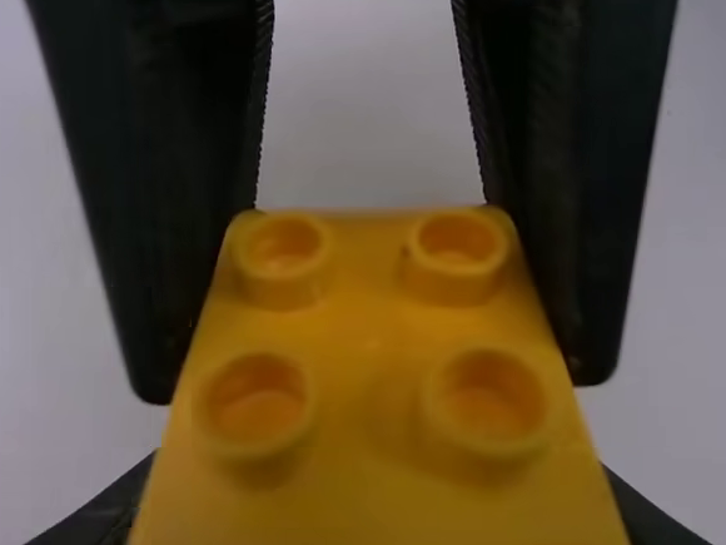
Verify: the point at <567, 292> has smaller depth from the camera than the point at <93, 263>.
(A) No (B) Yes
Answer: (B)
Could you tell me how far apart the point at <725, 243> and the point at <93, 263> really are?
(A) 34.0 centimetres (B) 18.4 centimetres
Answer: (B)
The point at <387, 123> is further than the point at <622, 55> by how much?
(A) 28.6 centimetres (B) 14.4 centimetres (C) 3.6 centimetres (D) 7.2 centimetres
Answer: (B)
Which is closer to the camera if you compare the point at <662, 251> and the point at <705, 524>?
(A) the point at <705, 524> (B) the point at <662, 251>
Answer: (A)
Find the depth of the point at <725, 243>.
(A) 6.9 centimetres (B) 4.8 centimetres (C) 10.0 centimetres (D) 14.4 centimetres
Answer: (D)
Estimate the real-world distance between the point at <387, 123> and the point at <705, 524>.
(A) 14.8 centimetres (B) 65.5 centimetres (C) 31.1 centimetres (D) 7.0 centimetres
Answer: (A)
